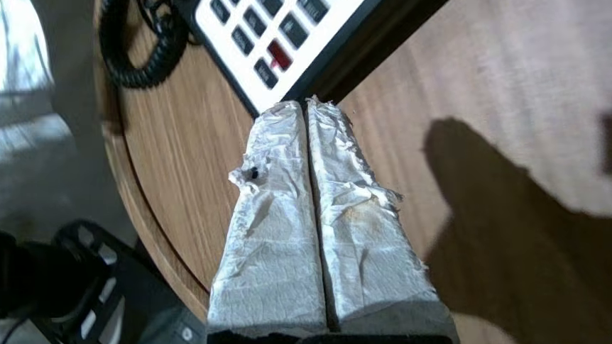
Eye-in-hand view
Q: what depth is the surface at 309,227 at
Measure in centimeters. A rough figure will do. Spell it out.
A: Eight centimetres.
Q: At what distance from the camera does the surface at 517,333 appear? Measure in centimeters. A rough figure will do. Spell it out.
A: Twenty-one centimetres.
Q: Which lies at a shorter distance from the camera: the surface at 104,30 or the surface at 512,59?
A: The surface at 512,59.
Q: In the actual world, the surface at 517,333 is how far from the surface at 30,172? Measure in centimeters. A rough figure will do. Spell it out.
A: Fifty-five centimetres.
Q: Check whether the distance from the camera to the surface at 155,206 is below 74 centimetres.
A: Yes.
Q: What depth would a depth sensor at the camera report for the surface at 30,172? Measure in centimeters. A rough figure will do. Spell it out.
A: Fifty-four centimetres.
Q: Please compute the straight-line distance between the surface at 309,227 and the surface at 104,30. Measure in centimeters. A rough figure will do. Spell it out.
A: Twenty-nine centimetres.
